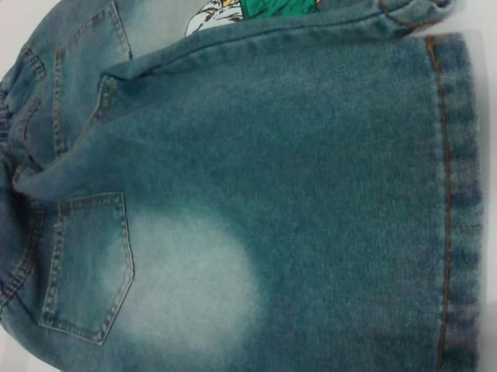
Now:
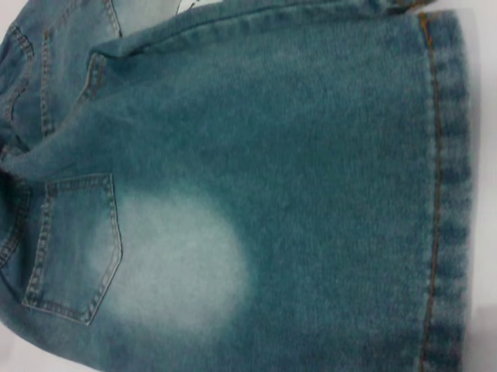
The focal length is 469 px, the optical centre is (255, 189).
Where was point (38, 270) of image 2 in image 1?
[52, 290]
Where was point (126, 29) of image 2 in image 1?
[136, 49]
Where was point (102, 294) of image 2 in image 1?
[114, 313]
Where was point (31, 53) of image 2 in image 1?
[43, 73]
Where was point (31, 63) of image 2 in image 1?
[43, 84]
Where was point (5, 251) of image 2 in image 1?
[21, 273]
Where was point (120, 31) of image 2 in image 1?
[130, 51]
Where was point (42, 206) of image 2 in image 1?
[55, 225]
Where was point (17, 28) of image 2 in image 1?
[29, 49]
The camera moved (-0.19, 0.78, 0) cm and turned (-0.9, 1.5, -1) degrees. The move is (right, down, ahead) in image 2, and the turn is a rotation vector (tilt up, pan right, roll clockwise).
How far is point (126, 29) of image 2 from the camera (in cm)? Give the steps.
Same point in image 1: (136, 49)
Lens distortion: small
Without the rotation = (136, 49) rotated by (0.9, -1.5, 1) degrees = (125, 38)
Disparity in y = 38 − 29 = 9 px, too small to triangulate
Depth ≈ 37.4 cm
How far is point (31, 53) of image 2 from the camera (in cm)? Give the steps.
Same point in image 1: (43, 73)
Lens distortion: small
Without the rotation = (43, 73) rotated by (0.9, -1.5, 1) degrees = (29, 60)
Disparity in y = 60 − 53 = 7 px, too small to triangulate
Depth ≈ 48.1 cm
